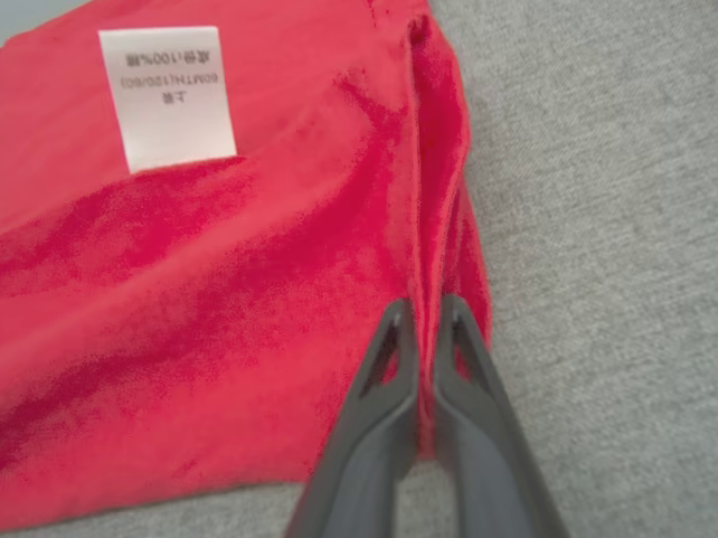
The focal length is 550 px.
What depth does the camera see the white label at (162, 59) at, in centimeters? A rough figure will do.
About 13 cm.

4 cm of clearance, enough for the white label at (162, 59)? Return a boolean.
true

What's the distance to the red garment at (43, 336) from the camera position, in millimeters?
Depth: 121 mm.

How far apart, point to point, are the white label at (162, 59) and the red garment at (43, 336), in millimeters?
Just about 68 mm.

